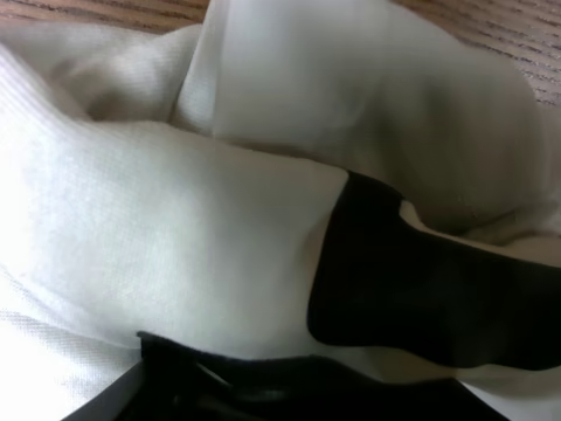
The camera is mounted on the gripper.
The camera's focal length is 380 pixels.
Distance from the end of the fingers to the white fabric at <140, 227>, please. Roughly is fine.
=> 6 centimeters
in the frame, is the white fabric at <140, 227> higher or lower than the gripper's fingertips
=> higher
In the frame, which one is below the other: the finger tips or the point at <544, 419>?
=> the point at <544, 419>
